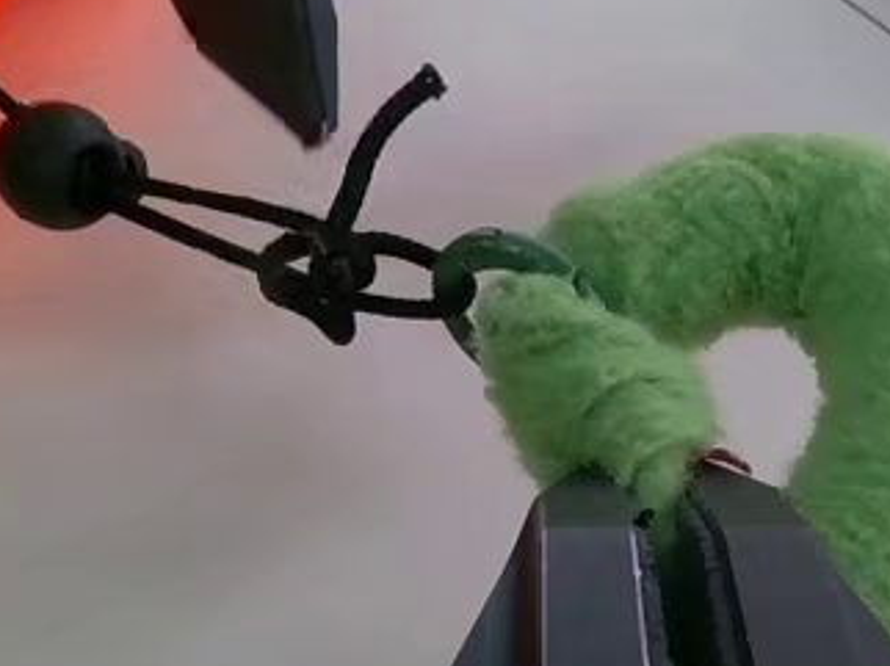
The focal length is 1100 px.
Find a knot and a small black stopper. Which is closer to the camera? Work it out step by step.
Knot: pixel (590, 388), depth ≈ 9.8 cm
Small black stopper: pixel (62, 167), depth ≈ 15.8 cm
Comparison: 9.8 < 15.8
Closer: knot
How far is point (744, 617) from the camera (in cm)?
6.9
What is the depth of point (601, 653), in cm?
6.6
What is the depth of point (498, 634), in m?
0.070
